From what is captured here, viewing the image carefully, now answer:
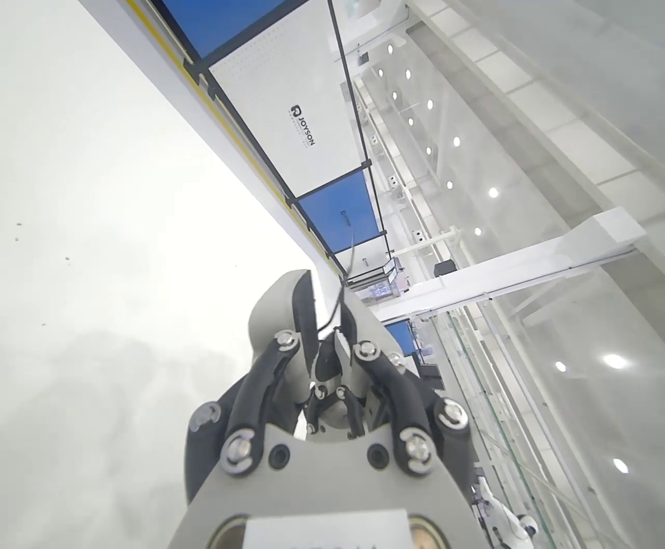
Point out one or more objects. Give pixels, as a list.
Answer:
- thin black strip [335, 313]

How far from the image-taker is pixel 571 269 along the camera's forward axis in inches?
109.33

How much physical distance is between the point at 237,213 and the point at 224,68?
6.458ft

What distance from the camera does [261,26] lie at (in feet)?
4.830

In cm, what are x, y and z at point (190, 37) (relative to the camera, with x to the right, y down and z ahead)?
(-91.7, -168.7, 150.5)

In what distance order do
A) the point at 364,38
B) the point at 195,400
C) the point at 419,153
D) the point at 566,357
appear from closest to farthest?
the point at 195,400 < the point at 566,357 < the point at 364,38 < the point at 419,153

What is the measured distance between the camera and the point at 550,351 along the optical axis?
375.8cm

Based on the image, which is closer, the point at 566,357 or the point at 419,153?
the point at 566,357

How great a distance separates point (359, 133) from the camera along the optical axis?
2130 millimetres

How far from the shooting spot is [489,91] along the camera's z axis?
343.1 cm

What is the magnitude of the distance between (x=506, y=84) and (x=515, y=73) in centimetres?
18.6

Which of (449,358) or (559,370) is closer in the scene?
(559,370)

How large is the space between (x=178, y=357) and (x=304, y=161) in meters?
2.398

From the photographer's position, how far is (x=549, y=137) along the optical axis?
2.734m

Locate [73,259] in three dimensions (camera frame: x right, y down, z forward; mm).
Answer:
(-189, -23, 170)

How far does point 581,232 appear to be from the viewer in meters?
2.563

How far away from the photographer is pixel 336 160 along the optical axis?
2.266 meters

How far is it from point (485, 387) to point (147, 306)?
5.675 metres
